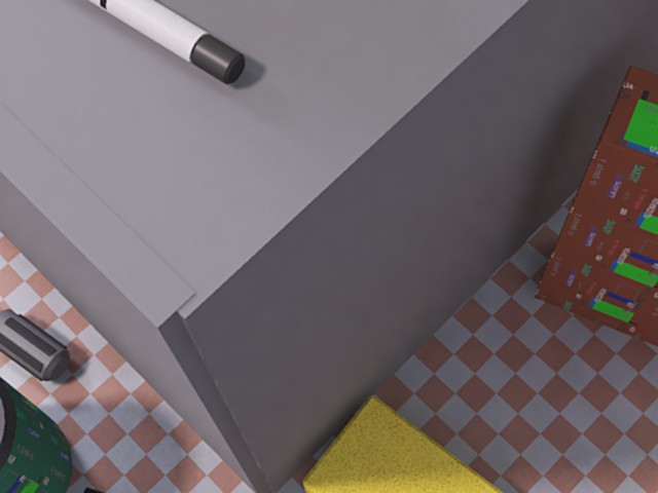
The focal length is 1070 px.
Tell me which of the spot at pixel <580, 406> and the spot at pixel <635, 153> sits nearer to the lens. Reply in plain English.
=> Of the two, the spot at pixel <580, 406> and the spot at pixel <635, 153>, the one nearest the camera is the spot at pixel <635, 153>.
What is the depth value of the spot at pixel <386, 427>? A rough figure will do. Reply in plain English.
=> The camera's distance to the spot at pixel <386, 427> comes out to 57cm.
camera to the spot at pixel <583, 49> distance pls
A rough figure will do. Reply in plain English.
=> Measured from the camera, the spot at pixel <583, 49> is 44cm away.
